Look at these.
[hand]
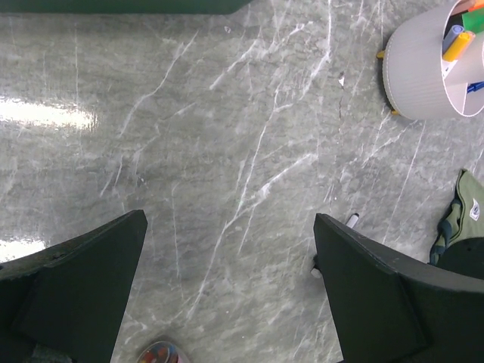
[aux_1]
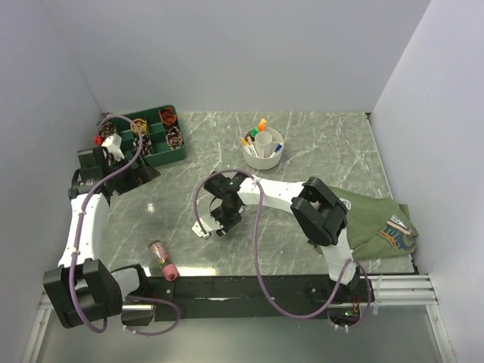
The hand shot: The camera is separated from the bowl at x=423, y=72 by 37 cm.
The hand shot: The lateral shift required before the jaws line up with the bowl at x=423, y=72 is 23 cm to the right.
